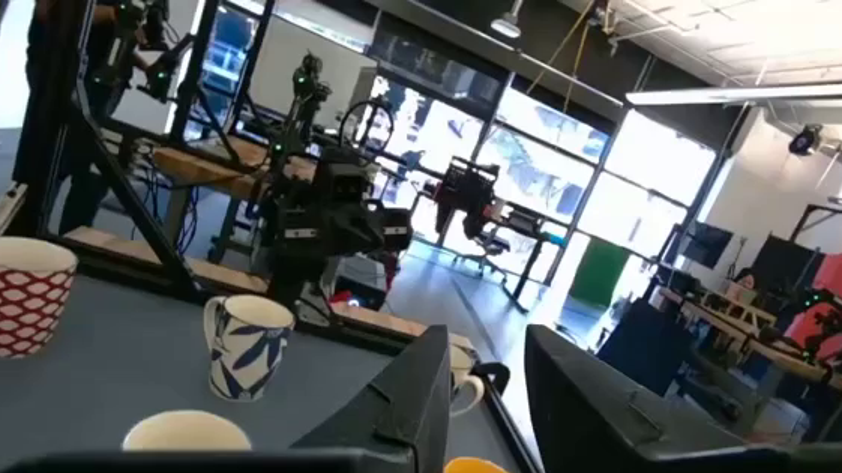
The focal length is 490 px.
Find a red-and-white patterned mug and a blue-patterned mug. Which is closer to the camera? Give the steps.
Red-and-white patterned mug: pixel (26, 268), depth ≈ 48.2 cm
Blue-patterned mug: pixel (249, 322), depth ≈ 54.3 cm
Comparison: 48.2 < 54.3
Closer to the camera: red-and-white patterned mug
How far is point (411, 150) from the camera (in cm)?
410.8
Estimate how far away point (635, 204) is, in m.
4.707
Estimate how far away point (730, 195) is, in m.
4.448
